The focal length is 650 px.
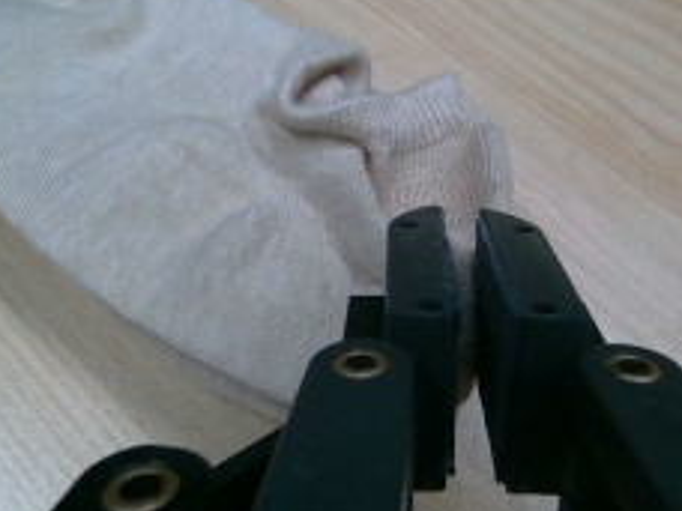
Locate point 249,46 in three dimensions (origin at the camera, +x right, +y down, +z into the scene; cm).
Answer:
(-2.3, -5.4, 17.0)

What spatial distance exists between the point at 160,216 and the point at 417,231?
0.059 m

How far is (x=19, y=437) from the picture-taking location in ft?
0.434

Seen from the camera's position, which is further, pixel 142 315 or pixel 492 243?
pixel 142 315

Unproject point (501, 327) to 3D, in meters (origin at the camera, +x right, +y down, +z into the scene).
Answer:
(0.020, 0.009, 0.079)

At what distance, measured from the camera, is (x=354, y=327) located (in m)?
0.084

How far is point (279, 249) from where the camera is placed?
0.121 meters

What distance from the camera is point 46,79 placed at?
0.165m

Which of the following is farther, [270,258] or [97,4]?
[97,4]

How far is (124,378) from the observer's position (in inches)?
5.41

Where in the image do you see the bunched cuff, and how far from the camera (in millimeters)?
(402, 129), 128 millimeters

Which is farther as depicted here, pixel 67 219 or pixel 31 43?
pixel 31 43

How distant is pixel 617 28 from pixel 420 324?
0.502 ft

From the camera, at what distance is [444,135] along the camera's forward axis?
12.7 cm

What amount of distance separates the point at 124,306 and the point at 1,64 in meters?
0.083

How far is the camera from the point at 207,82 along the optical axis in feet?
0.543

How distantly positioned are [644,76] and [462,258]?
106mm

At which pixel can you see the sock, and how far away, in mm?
(115, 168), 142 mm

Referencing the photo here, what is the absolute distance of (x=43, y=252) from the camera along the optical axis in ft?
0.443
